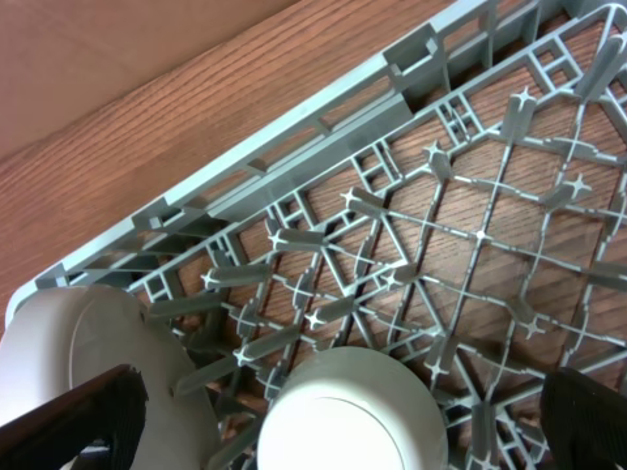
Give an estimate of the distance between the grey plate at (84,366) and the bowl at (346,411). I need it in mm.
Roughly 135 mm

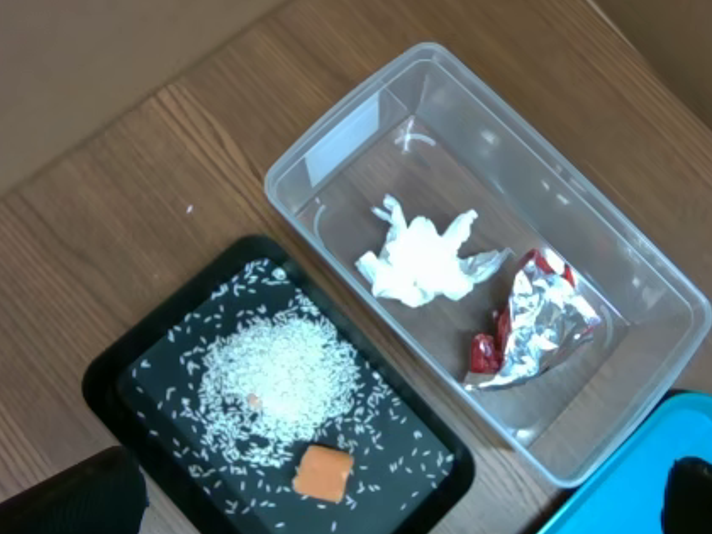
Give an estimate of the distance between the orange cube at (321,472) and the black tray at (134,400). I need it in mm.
Roughly 164 mm

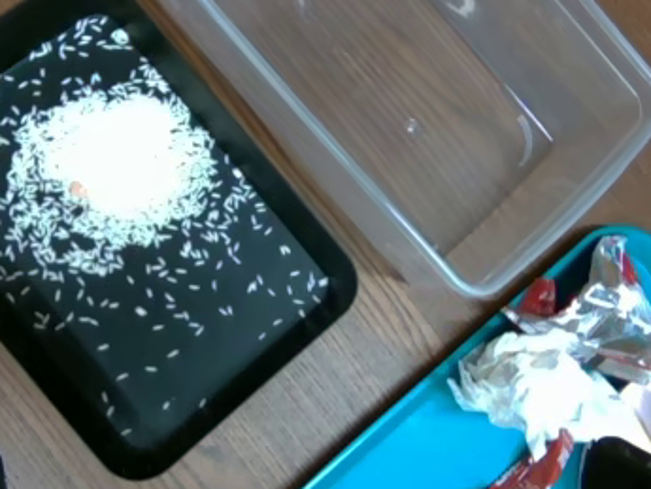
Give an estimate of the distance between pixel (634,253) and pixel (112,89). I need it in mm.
Roughly 392 mm

